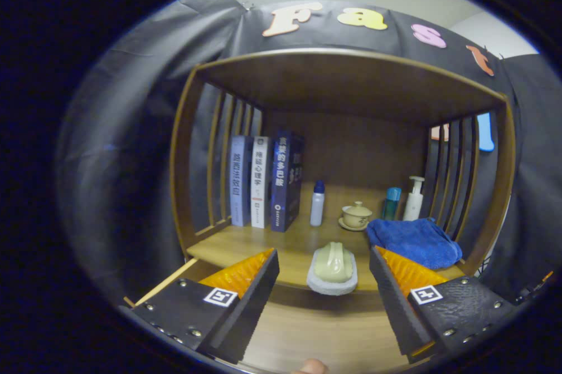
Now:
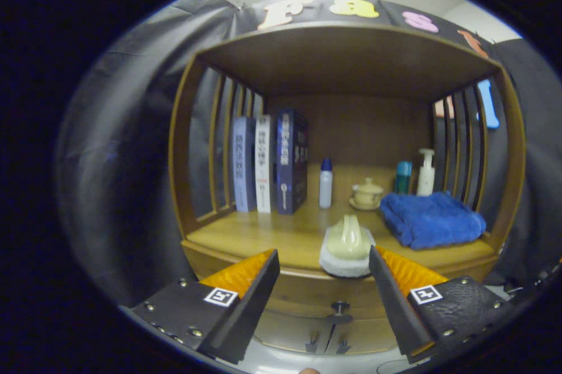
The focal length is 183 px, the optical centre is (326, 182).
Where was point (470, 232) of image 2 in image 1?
[446, 261]
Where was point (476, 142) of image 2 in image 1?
[466, 172]
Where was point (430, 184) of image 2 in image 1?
[417, 209]
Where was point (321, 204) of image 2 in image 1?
[312, 223]
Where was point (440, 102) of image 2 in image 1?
[437, 128]
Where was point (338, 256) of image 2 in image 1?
[323, 279]
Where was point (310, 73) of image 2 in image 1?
[310, 95]
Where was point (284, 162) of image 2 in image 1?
[279, 183]
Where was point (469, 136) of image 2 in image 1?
[459, 165]
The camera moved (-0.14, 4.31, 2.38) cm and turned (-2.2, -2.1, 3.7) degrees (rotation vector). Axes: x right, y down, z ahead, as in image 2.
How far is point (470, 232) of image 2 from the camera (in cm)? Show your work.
In image 1: (446, 261)
Lens distortion: too large to triangulate
Estimated depth ≈ 22.5 cm
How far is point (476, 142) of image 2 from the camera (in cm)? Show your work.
In image 1: (466, 172)
Lens distortion: too large to triangulate
Estimated depth ≈ 27.4 cm
